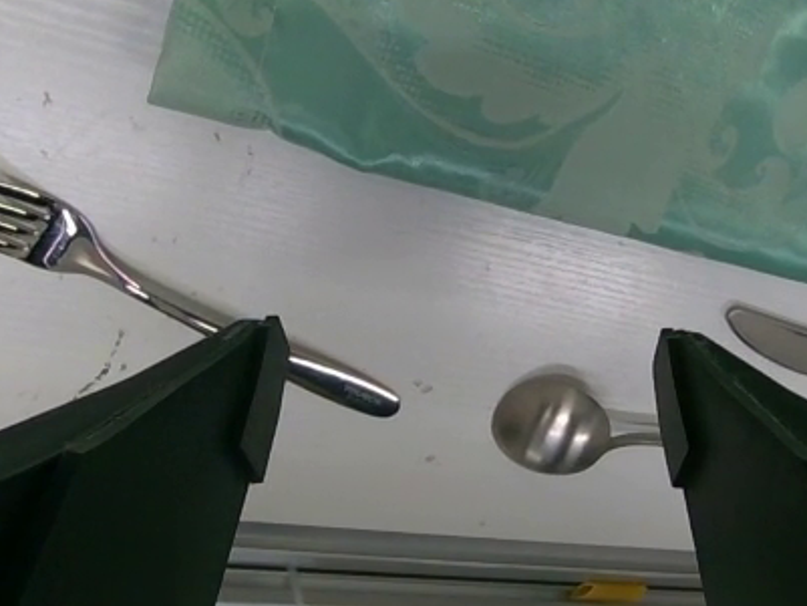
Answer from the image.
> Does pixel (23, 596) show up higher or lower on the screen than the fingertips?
lower
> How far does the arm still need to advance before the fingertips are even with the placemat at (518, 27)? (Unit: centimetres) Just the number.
14.1
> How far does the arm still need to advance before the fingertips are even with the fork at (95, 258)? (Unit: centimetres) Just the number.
8.8
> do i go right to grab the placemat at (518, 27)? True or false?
true
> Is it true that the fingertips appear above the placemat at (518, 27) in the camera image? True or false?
false
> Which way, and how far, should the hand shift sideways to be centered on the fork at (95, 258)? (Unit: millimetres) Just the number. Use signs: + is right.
-133
